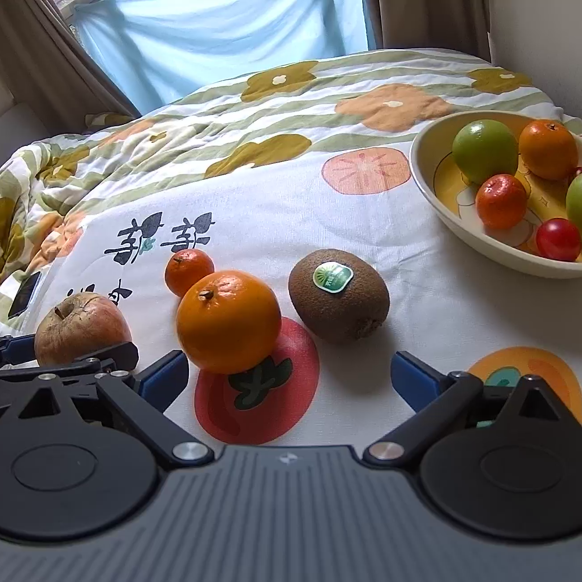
width of the kiwi? Answer in a sentence.
The true width of the kiwi is 4.8 centimeters.

In this picture, how far from the camera is the kiwi? Answer in a sentence.
The kiwi is at a depth of 16.7 centimeters.

What would you say the width of the large orange at pixel (228,314) is? Answer in a sentence.
The large orange at pixel (228,314) is roughly 5.9 centimeters across.

What depth does the camera see the fruit-filled bowl at? Answer in a sentence.
Seen from the camera, the fruit-filled bowl lies at a depth of 24.7 centimeters.

